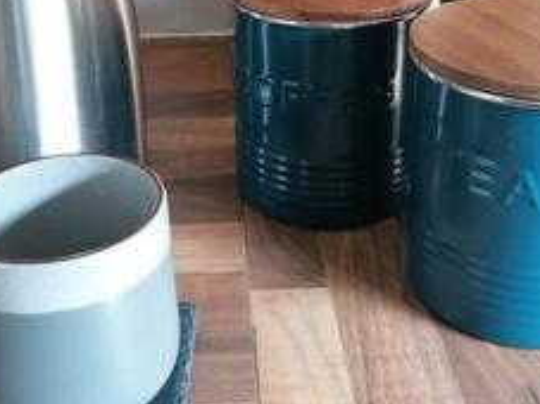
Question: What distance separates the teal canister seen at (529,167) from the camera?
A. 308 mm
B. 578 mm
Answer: B

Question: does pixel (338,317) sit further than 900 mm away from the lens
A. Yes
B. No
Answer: B

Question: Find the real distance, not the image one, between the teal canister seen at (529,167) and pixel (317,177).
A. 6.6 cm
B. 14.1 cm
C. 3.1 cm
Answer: B

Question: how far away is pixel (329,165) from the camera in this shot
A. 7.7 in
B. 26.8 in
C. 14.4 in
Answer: B

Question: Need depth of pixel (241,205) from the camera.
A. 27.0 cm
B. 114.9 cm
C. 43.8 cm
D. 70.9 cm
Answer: D

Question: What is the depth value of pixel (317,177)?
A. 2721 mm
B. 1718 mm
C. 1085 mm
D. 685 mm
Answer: D

